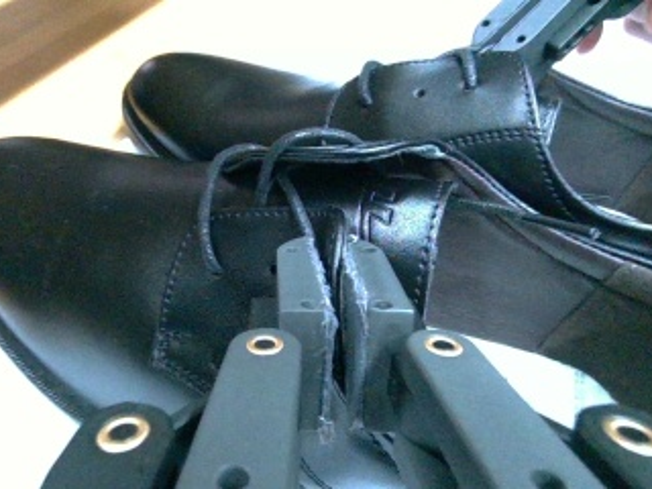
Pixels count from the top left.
Taking 3 centimetres as the threshold, is the spot at (296, 304) beyond it from the camera? Reply YES or NO.
YES
Taking 20 centimetres as the threshold, is the spot at (68, 96) beyond it from the camera? Reply YES or NO.
YES
Taking 7 centimetres as the threshold, is the spot at (449, 166) beyond it from the camera? Reply YES or NO.
YES
Taking 26 centimetres as the threshold, is the spot at (398, 192) beyond it from the camera? Reply YES or NO.
NO
Taking 19 centimetres as the threshold, is the spot at (180, 388) beyond it from the camera? Reply YES or NO.
NO
Taking 28 centimetres as the threshold, is the spot at (206, 221) beyond it from the camera? Reply YES or NO.
NO
What's the range from the camera to the spot at (86, 86)?
about 26.7 centimetres
